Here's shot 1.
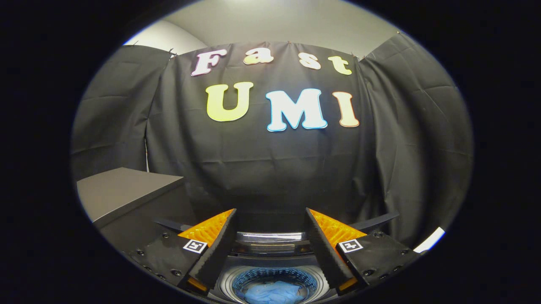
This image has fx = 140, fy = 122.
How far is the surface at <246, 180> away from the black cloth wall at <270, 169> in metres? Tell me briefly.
Estimated: 0.167 metres.

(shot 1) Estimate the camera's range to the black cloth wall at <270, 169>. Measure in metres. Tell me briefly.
Around 0.813 metres.

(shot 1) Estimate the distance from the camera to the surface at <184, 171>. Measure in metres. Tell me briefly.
Looks like 0.792 metres.

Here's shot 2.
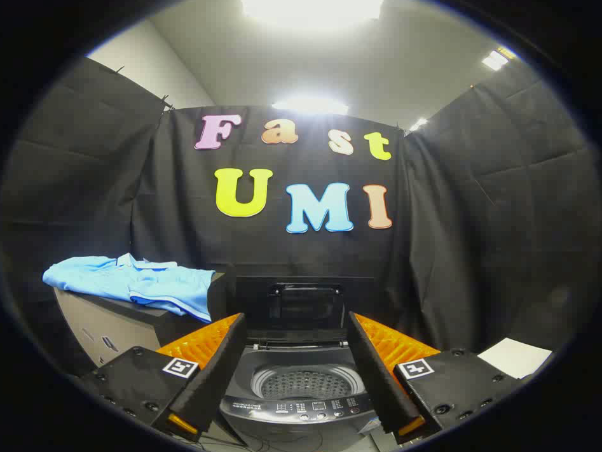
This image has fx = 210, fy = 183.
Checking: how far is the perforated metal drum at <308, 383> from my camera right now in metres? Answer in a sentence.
The camera is 0.420 metres from the perforated metal drum at <308, 383>.

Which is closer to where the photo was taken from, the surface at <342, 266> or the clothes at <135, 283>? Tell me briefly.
It looks like the clothes at <135, 283> is nearer.

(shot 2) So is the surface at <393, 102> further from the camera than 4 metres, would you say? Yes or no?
No.

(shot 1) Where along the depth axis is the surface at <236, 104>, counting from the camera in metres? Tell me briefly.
Maybe 0.807 metres.

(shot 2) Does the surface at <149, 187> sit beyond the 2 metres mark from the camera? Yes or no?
No.

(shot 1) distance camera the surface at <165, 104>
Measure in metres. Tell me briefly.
The camera is 0.704 metres from the surface at <165, 104>.

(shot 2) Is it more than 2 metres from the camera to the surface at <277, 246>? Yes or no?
No.

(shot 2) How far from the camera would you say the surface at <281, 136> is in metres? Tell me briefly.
Depth: 1.229 metres.

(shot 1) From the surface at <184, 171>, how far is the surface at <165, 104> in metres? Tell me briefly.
Around 0.598 metres.

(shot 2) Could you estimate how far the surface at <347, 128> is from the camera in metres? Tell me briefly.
I'd say 1.337 metres.

